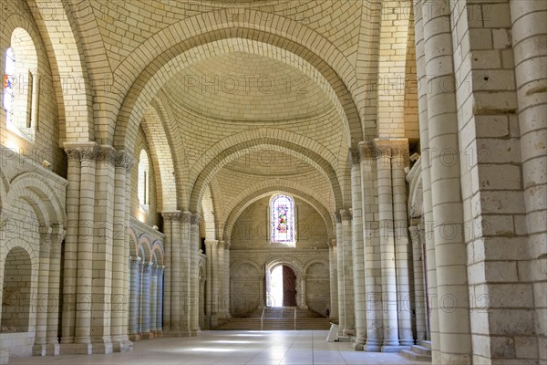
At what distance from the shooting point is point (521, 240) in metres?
7.04

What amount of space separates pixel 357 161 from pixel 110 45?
788 cm

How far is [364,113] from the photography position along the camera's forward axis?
59.4ft

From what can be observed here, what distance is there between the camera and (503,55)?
24.3 ft

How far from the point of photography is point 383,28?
1645cm

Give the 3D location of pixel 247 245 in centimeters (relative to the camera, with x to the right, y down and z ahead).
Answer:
(-172, 420, 4212)

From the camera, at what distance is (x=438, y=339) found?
8.47m

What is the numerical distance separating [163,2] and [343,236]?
13482 millimetres

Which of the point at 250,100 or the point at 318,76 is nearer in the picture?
the point at 318,76

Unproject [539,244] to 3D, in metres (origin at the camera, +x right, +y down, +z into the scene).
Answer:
(2.85, 0.66, 6.82)

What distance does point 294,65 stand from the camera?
19734 mm

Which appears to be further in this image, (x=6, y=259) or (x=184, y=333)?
(x=184, y=333)

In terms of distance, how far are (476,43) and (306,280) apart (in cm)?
3515

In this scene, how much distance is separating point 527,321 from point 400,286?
1025 centimetres

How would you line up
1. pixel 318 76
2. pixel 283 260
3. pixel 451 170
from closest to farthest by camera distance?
pixel 451 170 → pixel 318 76 → pixel 283 260

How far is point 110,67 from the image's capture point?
1830 cm

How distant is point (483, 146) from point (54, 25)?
521 inches

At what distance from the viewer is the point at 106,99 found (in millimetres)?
18234

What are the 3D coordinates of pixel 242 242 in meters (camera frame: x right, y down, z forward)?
(-2.03, 3.97, 42.25)

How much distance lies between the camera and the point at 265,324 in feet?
122

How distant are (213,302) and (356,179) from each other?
20.7 m

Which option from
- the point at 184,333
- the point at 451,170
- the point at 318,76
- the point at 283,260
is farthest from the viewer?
the point at 283,260

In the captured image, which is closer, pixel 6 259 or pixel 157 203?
pixel 6 259
